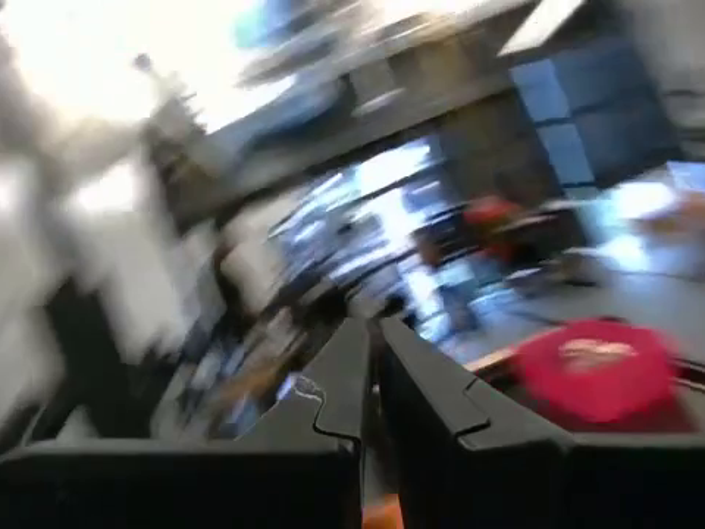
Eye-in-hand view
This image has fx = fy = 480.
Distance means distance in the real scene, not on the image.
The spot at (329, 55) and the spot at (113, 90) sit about 152 cm from each other.
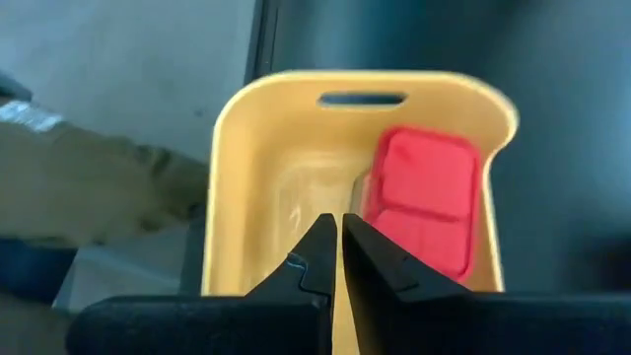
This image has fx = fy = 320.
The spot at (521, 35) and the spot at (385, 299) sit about 29 cm from each other.
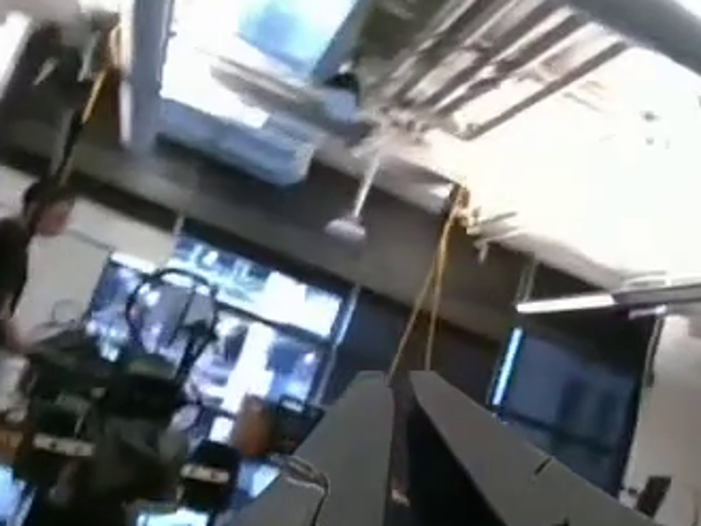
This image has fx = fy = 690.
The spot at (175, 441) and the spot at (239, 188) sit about 360 cm from each other.
